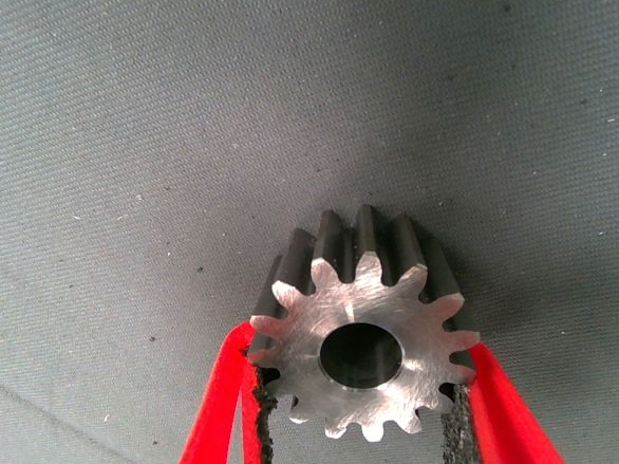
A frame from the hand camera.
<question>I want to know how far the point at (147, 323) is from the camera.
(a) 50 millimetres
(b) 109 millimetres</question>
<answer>(b)</answer>
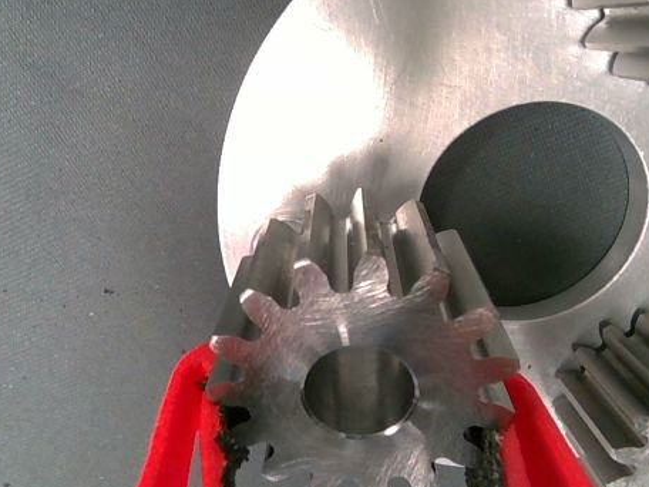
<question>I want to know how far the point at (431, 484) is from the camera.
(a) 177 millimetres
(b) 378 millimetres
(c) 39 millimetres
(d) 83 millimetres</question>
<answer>(d)</answer>
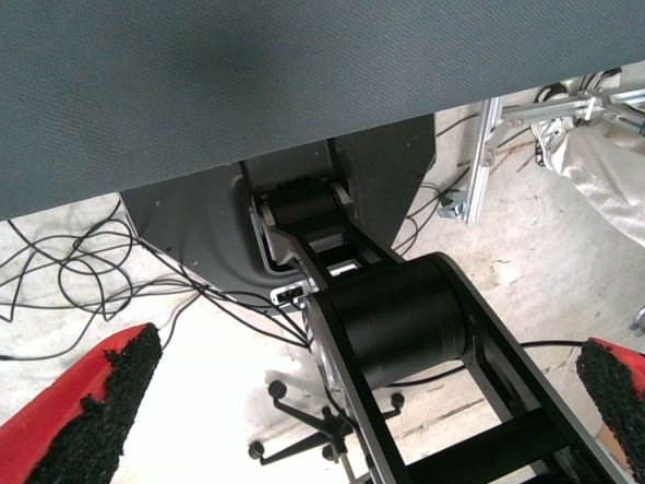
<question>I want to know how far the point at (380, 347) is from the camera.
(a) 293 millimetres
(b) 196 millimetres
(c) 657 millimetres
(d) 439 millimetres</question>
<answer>(d)</answer>
